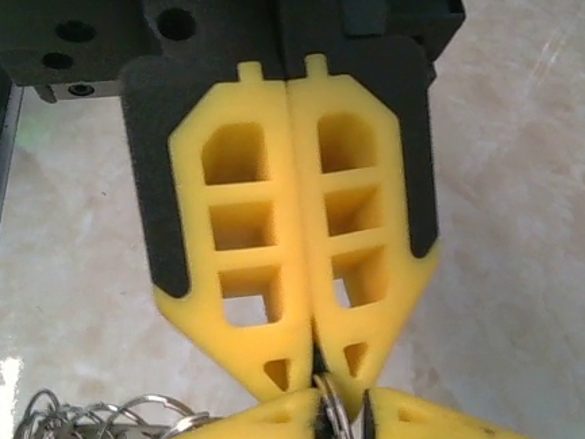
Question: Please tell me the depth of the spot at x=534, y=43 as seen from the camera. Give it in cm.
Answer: 59.8 cm

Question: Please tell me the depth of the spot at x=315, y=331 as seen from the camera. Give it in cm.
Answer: 9.3 cm

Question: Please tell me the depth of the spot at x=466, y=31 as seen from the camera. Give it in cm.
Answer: 59.7 cm

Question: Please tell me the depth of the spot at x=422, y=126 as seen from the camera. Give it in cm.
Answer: 9.3 cm

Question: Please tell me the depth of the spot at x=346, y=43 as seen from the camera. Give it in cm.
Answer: 8.9 cm

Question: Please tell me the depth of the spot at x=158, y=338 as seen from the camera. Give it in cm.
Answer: 35.1 cm

